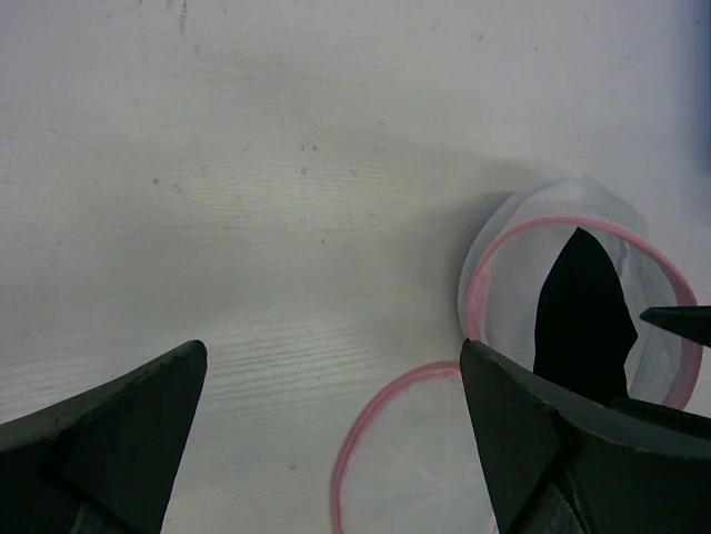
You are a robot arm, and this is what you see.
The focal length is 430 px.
[INFO] pixel (491, 124) depth: 333 millimeters
[INFO] pixel (392, 235) camera depth: 298 millimeters
[INFO] Euclidean distance pixel (296, 363) to pixel (456, 197): 165 millimeters
[INFO] lens-to-pixel (388, 223) distance: 297 millimeters
